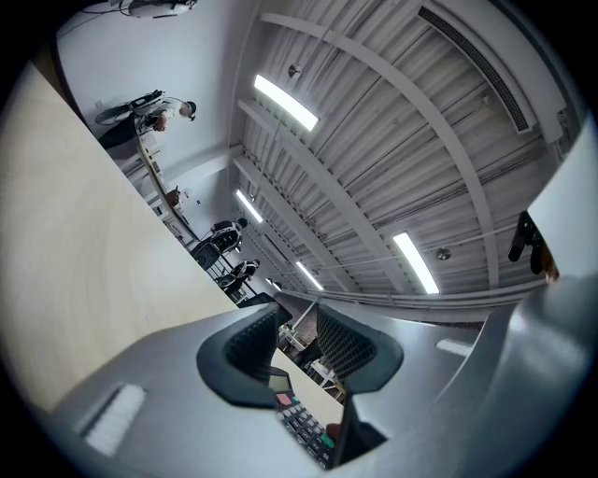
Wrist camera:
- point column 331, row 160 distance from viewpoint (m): 2.18
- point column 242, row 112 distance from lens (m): 2.50
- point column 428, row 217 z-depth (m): 1.61
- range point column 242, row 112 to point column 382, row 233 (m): 3.99
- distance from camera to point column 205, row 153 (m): 2.85
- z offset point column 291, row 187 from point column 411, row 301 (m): 1.06
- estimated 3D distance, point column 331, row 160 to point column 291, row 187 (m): 1.32
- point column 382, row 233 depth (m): 2.36
